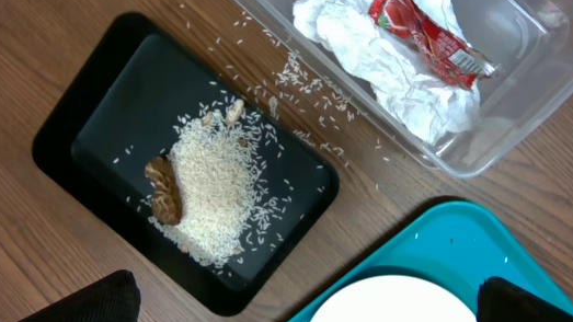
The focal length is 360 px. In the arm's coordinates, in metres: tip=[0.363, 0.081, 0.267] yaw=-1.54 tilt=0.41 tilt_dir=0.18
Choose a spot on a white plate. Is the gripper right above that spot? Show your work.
White plate: at (392, 318)
Spot straight below the gripper: (327, 187)
Offset right in the picture ≈ 0.069 m
Offset up in the picture ≈ -0.133 m
Picture right, in the arm's axes = (cos(yaw), sin(yaw)) = (cos(-1.54), sin(-1.54)) = (0.031, -1.000)
Picture up, in the arm's axes = (-sin(yaw), cos(yaw)) = (1.000, 0.031)
Move = offset right × picture right + offset up × picture up = 0.069 × (0.031, -1.000) + (-0.133) × (1.000, 0.031) = (-0.131, -0.073) m
Goal = tip + move = (0.363, 0.081) + (-0.131, -0.073) = (0.232, 0.008) m
Length of the move = √((-0.131)² + (-0.073)²) = 0.150 m
Lined up (within 0.02 m)? 0.150 ≥ 0.02, so no
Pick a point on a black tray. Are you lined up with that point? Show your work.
Black tray: at (141, 85)
Spot straight below the gripper: (327, 187)
Offset right in the picture ≈ -0.198 m
Offset up in the picture ≈ 0.103 m
Picture right, in the arm's axes = (cos(yaw), sin(yaw)) = (cos(-1.54), sin(-1.54)) = (0.031, -1.000)
Picture up, in the arm's axes = (-sin(yaw), cos(yaw)) = (1.000, 0.031)
Move = offset right × picture right + offset up × picture up = -0.198 × (0.031, -1.000) + 0.103 × (1.000, 0.031) = (0.097, 0.201) m
Goal = tip + move = (0.363, 0.081) + (0.097, 0.201) = (0.460, 0.282) m
Length of the move = √(0.097² + 0.201²) = 0.223 m
Lined up (within 0.02 m)? 0.223 ≥ 0.02, so no
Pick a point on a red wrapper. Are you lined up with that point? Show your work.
Red wrapper: at (456, 61)
Spot straight below the gripper: (327, 187)
Offset right in the picture ≈ 0.109 m
Offset up in the picture ≈ 0.114 m
Picture right, in the arm's axes = (cos(yaw), sin(yaw)) = (cos(-1.54), sin(-1.54)) = (0.031, -1.000)
Picture up, in the arm's axes = (-sin(yaw), cos(yaw)) = (1.000, 0.031)
Move = offset right × picture right + offset up × picture up = 0.109 × (0.031, -1.000) + 0.114 × (1.000, 0.031) = (0.117, -0.105) m
Goal = tip + move = (0.363, 0.081) + (0.117, -0.105) = (0.480, -0.024) m
Length of the move = √(0.117² + (-0.105)²) = 0.157 m
Lined up (within 0.02 m)? 0.157 ≥ 0.02, so no
